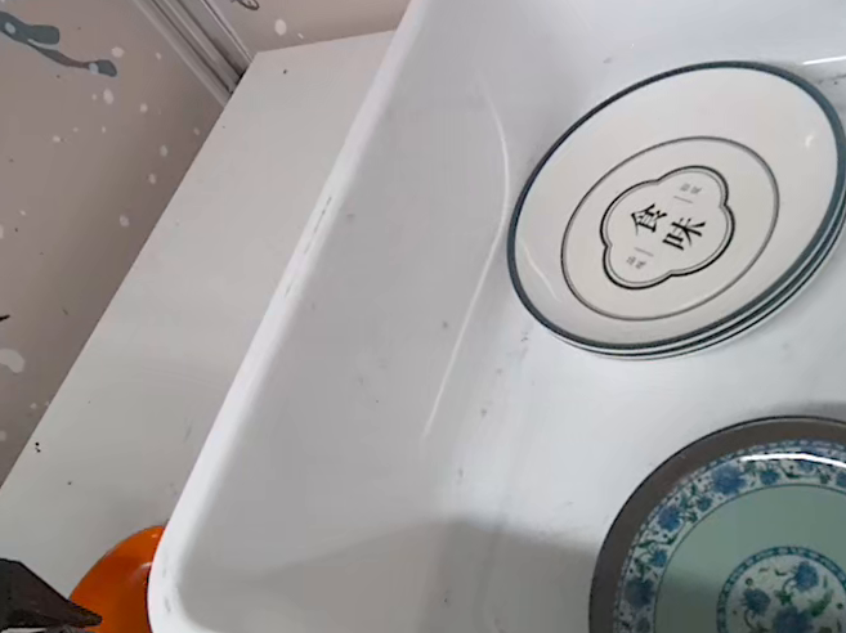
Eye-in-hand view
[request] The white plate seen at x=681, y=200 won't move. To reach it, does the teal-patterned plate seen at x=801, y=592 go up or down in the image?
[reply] Up.
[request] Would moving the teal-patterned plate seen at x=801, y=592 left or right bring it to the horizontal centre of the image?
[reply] Left.
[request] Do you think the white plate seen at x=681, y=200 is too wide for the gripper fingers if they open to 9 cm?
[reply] Yes.
